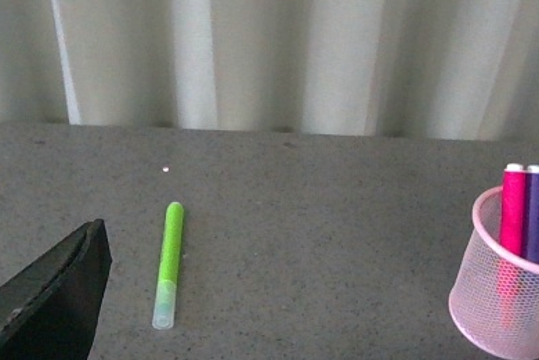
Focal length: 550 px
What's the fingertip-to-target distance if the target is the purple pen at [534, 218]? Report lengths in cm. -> I'd put it at 32.8 cm.
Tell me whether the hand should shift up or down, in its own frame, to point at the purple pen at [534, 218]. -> Move down.
